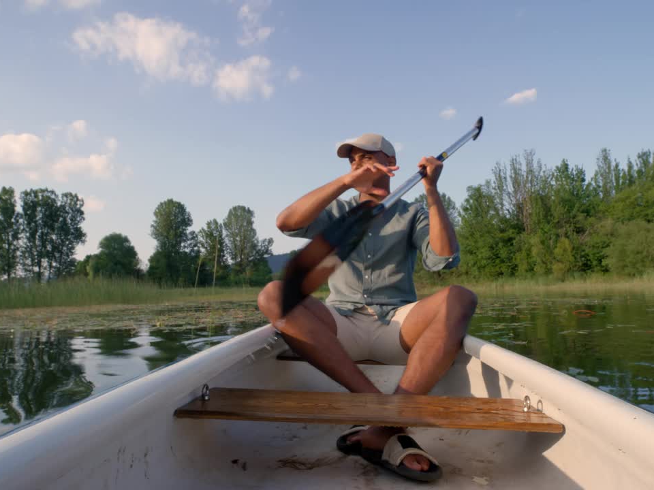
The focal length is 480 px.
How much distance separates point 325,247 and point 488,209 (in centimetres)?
2530

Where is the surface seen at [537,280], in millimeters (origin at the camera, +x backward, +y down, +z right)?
(-21011, 1567, 9382)

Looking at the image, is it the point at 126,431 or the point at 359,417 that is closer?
the point at 126,431

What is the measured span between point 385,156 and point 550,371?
980mm

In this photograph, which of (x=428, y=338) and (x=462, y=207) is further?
(x=462, y=207)

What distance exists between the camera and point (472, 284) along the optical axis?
22.4 m

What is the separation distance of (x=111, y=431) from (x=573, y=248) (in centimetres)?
2393

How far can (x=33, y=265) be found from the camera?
3370 centimetres

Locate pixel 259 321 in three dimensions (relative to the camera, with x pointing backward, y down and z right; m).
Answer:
(-5.83, 0.92, -0.81)

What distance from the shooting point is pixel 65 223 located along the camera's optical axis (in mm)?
35196

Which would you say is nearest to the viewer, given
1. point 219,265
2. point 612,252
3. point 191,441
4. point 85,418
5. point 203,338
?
point 85,418

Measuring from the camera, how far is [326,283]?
1.75 m

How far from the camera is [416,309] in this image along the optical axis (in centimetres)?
163

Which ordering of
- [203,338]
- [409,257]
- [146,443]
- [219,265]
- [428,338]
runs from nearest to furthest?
[146,443] < [428,338] < [409,257] < [203,338] < [219,265]

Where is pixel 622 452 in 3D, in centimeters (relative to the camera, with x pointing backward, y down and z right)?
(-83, 37, 52)

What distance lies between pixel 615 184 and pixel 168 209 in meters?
30.4

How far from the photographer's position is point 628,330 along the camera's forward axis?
4084 millimetres

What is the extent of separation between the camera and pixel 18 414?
201 cm

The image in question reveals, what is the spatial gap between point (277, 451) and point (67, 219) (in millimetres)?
38597

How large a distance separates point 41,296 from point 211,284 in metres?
26.7

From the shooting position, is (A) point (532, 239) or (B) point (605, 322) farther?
(A) point (532, 239)

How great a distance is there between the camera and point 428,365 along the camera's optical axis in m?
1.46

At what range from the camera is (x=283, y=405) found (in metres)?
1.18
